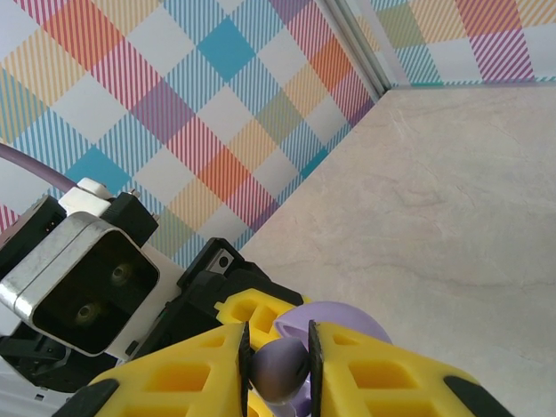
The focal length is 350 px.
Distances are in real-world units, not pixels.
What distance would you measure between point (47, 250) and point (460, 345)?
0.380 metres

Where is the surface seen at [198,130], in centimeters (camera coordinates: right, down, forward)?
(-15.8, -15.6, 69.4)

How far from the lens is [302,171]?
831 mm

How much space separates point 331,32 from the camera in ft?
2.524

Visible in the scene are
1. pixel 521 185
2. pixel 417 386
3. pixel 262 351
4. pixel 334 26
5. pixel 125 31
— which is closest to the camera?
pixel 417 386

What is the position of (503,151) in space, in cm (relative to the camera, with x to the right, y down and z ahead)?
(31.5, -7.9, 48.7)

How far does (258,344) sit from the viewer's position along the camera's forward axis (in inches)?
5.51

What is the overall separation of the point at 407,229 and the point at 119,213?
1.443 ft

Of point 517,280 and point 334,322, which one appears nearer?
point 334,322

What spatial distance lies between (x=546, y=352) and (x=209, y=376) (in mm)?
369

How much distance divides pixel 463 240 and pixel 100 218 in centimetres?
42.4

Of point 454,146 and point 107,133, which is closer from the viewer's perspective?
point 454,146

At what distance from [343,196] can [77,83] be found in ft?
1.640

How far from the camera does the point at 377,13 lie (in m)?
0.697

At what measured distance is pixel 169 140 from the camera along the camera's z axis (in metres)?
0.674

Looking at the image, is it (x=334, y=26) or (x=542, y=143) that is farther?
(x=334, y=26)

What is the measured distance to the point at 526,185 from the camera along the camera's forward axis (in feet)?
1.421

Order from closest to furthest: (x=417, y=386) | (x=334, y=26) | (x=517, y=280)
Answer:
(x=417, y=386) → (x=517, y=280) → (x=334, y=26)

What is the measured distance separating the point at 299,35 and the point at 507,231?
0.560m

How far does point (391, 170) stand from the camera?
0.607 meters

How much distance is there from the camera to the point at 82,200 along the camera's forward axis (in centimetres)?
15.0

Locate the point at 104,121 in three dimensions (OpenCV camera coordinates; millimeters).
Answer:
(-308, -155, 614)

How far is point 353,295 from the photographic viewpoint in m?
0.482
